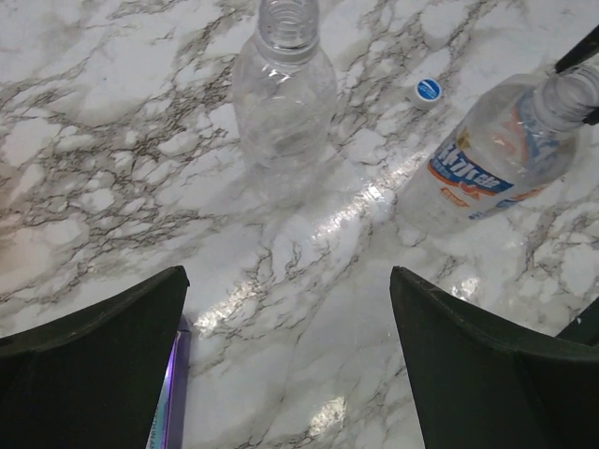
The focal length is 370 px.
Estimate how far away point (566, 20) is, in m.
0.434
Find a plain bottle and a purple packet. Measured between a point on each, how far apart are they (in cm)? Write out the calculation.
Plain bottle: at (284, 89), depth ≈ 19.1 cm
Purple packet: at (173, 393), depth ≈ 28.1 cm
Gap across the image ≈ 21.9 cm
Depth gap = 28.1 - 19.1 = 9.0 cm
Total distance = √(gap across the image² + depth gap²) = √(21.9² + 9.0²) = 23.7 cm
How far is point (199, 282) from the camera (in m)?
0.334
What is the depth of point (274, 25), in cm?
16.2
